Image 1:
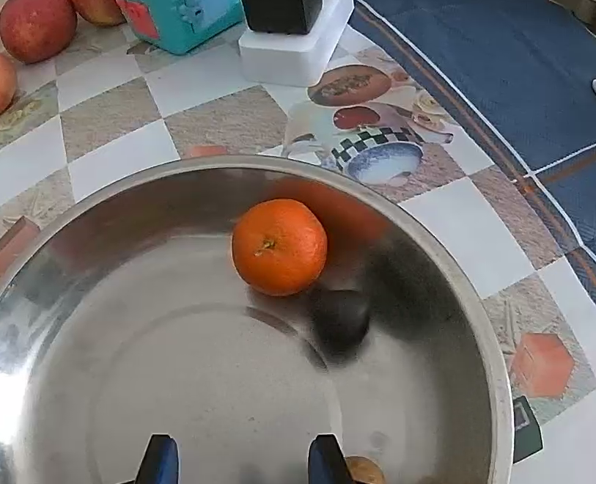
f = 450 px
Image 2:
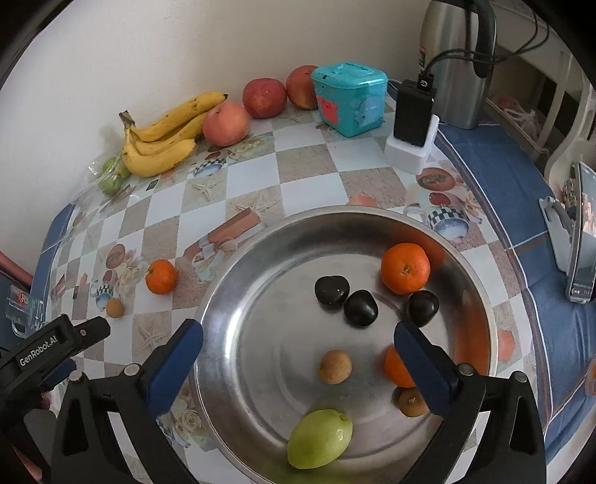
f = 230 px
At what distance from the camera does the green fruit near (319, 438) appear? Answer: Around 0.110 meters
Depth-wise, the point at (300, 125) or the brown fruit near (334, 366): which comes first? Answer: The brown fruit near (334, 366)
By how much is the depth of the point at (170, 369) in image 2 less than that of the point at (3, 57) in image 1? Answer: 0.222 meters
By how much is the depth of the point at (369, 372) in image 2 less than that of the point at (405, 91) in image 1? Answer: 0.110 meters
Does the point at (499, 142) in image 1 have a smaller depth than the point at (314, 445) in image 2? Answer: Nope
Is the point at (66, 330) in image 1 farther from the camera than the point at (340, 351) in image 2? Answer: Yep
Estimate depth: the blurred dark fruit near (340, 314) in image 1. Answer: Around 0.180 meters
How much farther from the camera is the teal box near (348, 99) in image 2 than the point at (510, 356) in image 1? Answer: 0.039 meters
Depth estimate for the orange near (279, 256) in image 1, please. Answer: Around 0.175 meters
